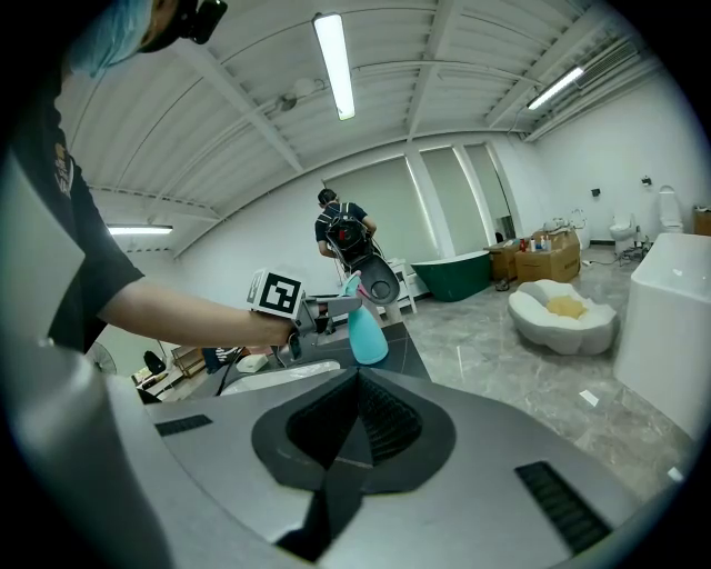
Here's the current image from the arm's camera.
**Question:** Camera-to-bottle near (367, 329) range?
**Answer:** 0.36 m

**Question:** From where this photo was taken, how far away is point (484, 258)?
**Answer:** 2.15 m

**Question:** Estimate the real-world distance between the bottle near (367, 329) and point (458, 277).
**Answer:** 2.25 m

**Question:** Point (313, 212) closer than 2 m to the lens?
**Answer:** no

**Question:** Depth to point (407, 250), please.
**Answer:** 2.79 m

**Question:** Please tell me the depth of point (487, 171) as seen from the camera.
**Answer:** 2.45 m

